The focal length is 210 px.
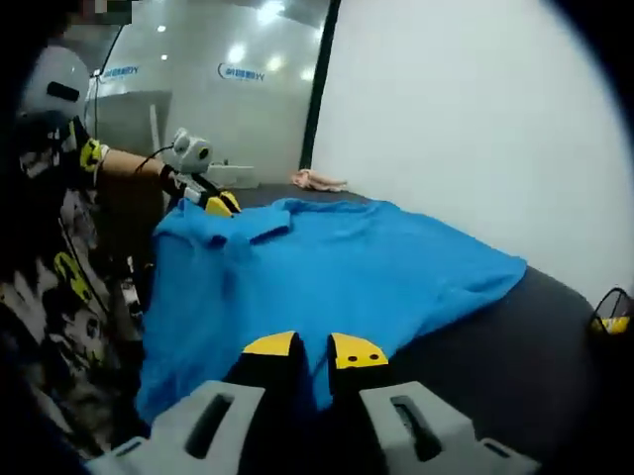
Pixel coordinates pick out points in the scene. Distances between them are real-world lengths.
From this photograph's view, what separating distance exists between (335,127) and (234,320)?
1.006 m

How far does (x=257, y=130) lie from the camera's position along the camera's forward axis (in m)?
0.920

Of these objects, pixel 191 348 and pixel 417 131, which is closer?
pixel 191 348

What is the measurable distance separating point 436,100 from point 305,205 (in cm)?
58.1

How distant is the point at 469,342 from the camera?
0.389ft

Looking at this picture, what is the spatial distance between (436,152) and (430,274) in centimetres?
52.4

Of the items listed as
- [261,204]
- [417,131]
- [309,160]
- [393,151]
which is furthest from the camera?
[309,160]

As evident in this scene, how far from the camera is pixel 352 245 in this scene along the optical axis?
27.1 centimetres

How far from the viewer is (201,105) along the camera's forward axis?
0.711m

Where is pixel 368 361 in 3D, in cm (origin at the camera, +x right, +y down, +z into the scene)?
(2.3, 5.4, 7.7)

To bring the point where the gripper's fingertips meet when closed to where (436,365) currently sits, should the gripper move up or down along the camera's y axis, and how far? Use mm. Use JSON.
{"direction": "down", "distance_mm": 31}

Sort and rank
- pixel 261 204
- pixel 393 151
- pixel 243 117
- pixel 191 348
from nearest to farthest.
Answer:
1. pixel 191 348
2. pixel 261 204
3. pixel 393 151
4. pixel 243 117

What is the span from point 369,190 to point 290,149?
523mm

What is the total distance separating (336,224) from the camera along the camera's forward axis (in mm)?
359

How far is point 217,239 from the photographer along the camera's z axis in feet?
0.698

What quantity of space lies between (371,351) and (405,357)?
0.047m

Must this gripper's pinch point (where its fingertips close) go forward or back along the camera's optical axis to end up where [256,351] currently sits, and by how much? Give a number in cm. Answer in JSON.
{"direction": "back", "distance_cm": 4.5}

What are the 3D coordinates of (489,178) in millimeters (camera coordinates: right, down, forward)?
(487, -164, 416)

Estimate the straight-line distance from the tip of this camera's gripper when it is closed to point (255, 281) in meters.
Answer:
0.075

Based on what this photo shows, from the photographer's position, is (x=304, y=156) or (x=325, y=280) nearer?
(x=325, y=280)

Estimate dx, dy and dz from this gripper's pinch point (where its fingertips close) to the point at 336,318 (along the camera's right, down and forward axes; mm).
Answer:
(3, 0, 7)

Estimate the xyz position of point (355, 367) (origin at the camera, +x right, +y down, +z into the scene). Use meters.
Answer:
(0.016, 0.054, 0.074)

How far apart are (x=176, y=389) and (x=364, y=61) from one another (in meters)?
1.134

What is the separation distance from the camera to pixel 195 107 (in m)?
0.700

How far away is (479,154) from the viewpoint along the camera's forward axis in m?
0.426

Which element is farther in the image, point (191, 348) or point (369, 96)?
point (369, 96)

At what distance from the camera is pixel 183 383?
0.234 ft
